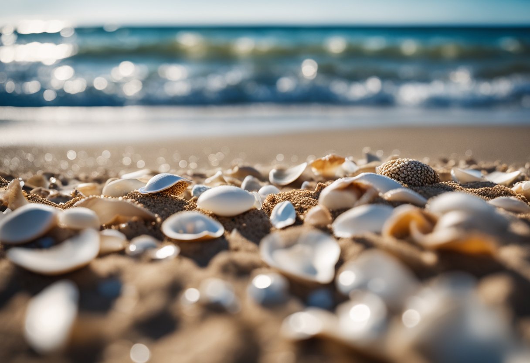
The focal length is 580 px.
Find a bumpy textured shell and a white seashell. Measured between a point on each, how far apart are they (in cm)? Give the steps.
Bumpy textured shell: pixel (409, 172), depth ~ 38.4 cm
White seashell: pixel (59, 254), depth ~ 28.2 cm
Difference in the image plane ~ 19.9 cm
Depth difference = 38.4 - 28.2 = 10.2 cm
Total distance = sqrt(difference in the image plane**2 + depth difference**2) = sqrt(19.9**2 + 10.2**2) = 22.4 cm
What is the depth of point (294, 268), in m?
0.27
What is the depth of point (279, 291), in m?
0.26
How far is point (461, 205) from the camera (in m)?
0.29
